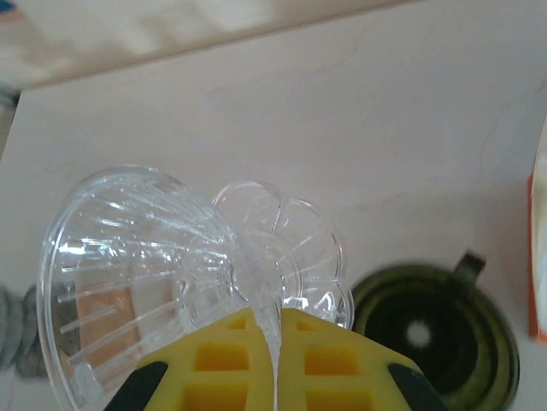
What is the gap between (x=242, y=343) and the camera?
71 millimetres

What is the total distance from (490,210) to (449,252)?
4.9cm

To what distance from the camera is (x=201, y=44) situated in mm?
472

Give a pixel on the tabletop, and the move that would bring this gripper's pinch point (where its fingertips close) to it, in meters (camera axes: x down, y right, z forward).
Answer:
(385, 103), offset (-0.138, 0.114, 0.248)

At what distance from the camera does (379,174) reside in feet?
1.072

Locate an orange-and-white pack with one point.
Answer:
(538, 258)

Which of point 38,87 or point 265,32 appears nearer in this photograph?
point 265,32

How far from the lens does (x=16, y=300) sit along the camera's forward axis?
286mm

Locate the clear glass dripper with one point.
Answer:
(138, 258)

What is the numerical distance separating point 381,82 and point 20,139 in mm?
636

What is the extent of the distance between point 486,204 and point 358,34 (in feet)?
0.744

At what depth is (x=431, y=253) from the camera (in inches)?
11.46

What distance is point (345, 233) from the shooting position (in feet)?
1.070

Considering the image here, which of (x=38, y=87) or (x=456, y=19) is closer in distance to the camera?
(x=456, y=19)

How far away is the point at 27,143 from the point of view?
599mm

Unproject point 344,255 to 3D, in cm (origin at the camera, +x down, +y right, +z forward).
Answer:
(4.8, 6.9, 32.1)

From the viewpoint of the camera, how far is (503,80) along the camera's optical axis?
0.301 metres

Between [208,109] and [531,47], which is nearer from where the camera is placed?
[531,47]

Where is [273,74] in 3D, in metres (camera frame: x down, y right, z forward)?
(-0.159, 0.001, 0.408)

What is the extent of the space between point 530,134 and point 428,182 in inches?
3.51
